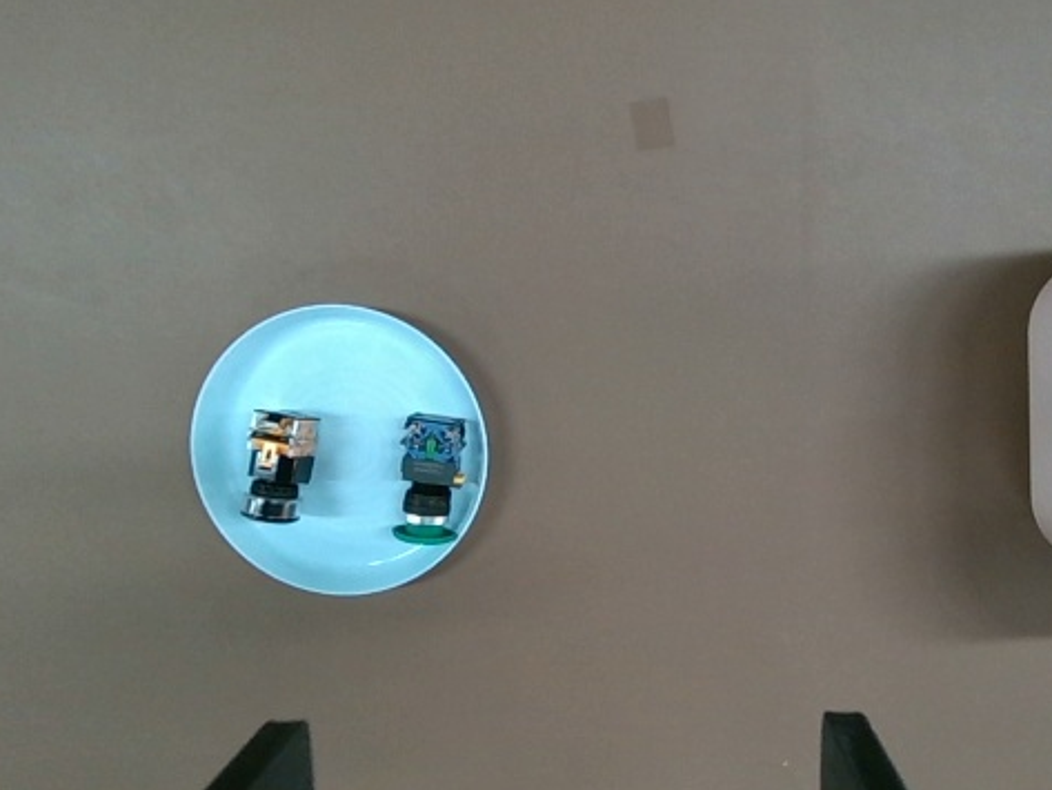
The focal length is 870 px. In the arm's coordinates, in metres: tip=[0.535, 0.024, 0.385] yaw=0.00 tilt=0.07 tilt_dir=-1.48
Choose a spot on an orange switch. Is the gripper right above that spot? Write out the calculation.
Orange switch: pixel (281, 463)
Spot straight below the gripper: (607, 414)
Offset right in the picture ≈ -0.196 m
Offset up in the picture ≈ -0.020 m
Picture right, in the arm's axes = (cos(yaw), sin(yaw)) = (cos(0.00), sin(0.00)) = (1.000, 0.000)
Picture up, in the arm's axes = (-sin(yaw), cos(yaw)) = (0.000, 1.000)
Move = offset right × picture right + offset up × picture up = -0.196 × (1.000, 0.000) + (-0.020) × (0.000, 1.000) = (-0.196, -0.020) m
Goal = tip + move = (0.535, 0.024) + (-0.196, -0.020) = (0.339, 0.004) m
Length of the move = √((-0.196)² + (-0.020)²) = 0.197 m
Lined up (within 0.02 m)? 0.197 ≥ 0.02, so no
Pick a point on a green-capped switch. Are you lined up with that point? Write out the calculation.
Green-capped switch: pixel (434, 477)
Spot straight below the gripper: (607, 414)
Offset right in the picture ≈ -0.106 m
Offset up in the picture ≈ -0.032 m
Picture right, in the arm's axes = (cos(yaw), sin(yaw)) = (cos(0.00), sin(0.00)) = (1.000, 0.000)
Picture up, in the arm's axes = (-sin(yaw), cos(yaw)) = (0.000, 1.000)
Move = offset right × picture right + offset up × picture up = -0.106 × (1.000, 0.000) + (-0.032) × (0.000, 1.000) = (-0.106, -0.032) m
Goal = tip + move = (0.535, 0.024) + (-0.106, -0.032) = (0.429, -0.008) m
Length of the move = √((-0.106)² + (-0.032)²) = 0.111 m
Lined up (within 0.02 m)? 0.111 ≥ 0.02, so no
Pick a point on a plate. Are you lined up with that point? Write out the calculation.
Plate: pixel (345, 346)
Spot straight below the gripper: (607, 414)
Offset right in the picture ≈ -0.162 m
Offset up in the picture ≈ 0.048 m
Picture right, in the arm's axes = (cos(yaw), sin(yaw)) = (cos(0.00), sin(0.00)) = (1.000, 0.000)
Picture up, in the arm's axes = (-sin(yaw), cos(yaw)) = (0.000, 1.000)
Move = offset right × picture right + offset up × picture up = -0.162 × (1.000, 0.000) + 0.048 × (0.000, 1.000) = (-0.162, 0.048) m
Goal = tip + move = (0.535, 0.024) + (-0.162, 0.048) = (0.373, 0.072) m
Length of the move = √((-0.162)² + 0.048²) = 0.169 m
Lined up (within 0.02 m)? 0.169 ≥ 0.02, so no
